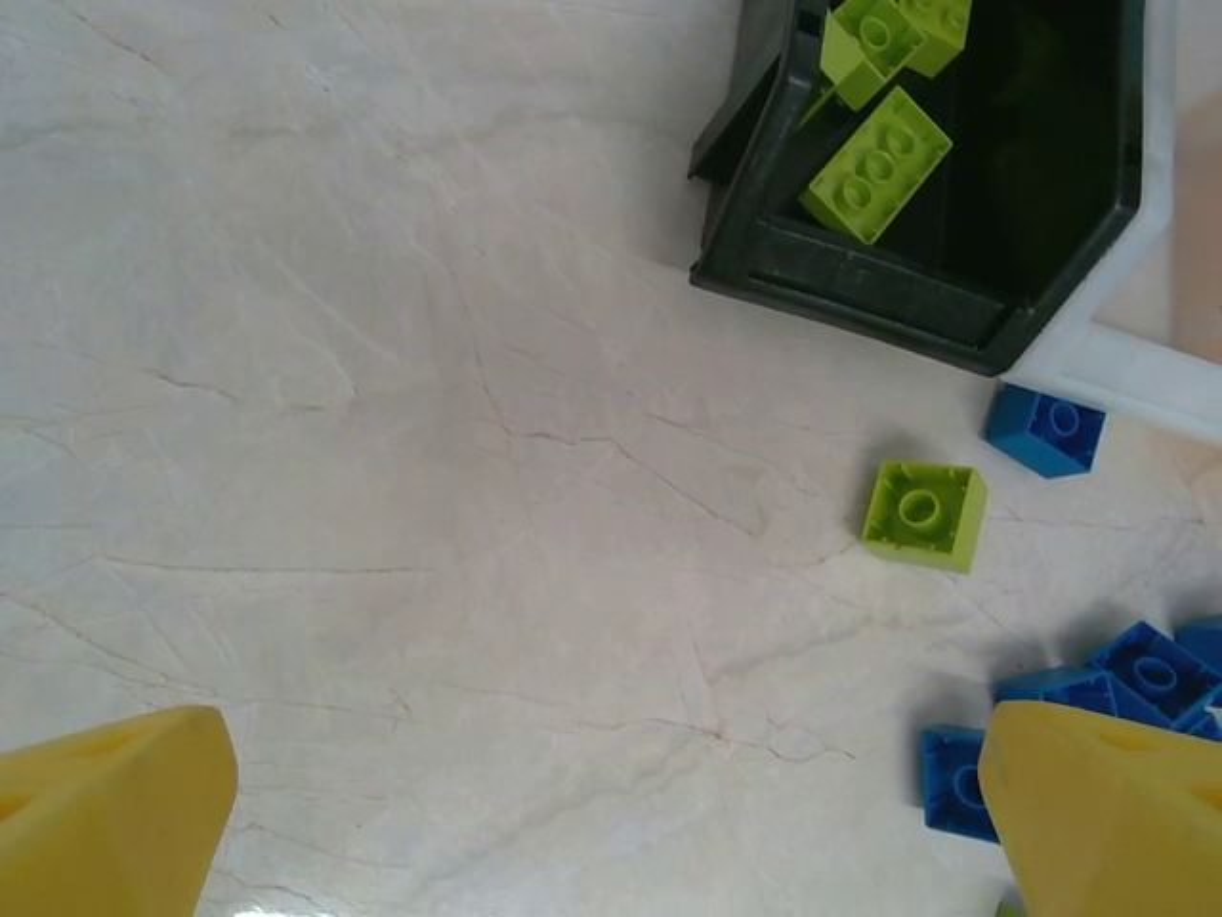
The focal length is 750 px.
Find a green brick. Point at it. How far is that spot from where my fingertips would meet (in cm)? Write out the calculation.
Where the fingertips would meet: pixel (606, 744), depth ≈ 9.3 cm
Green brick: pixel (927, 507), depth ≈ 25.6 cm
Forward = object depth − fingertip depth = 25.6 − 9.3 = 16.3 cm
Right of the fingertips ≈ 11.1 cm
Down from the fingertips ≈ -1.9 cm
Distance = √(forward² + right² + down²) = √(16.3² + 11.1² + (-1.9)²) = 19.8 cm
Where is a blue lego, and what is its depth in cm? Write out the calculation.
Position in the image: (1051, 434)
Edges: (1032, 469), (1054, 398)
Size in the image = √((1054 − 1032)² + (469 − 398)²) = 74 px
Real size ≈ 2.8 cm
Distance = focal length × real size ÷ size in the image = 750 × 2.8 ÷ 74 = 28.4 cm
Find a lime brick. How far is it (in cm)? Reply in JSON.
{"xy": [944, 39], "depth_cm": 29.0}
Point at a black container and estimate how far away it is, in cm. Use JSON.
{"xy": [1033, 195], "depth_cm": 25.9}
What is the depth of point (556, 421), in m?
0.25
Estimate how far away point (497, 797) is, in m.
0.22
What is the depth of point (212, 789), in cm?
8.9
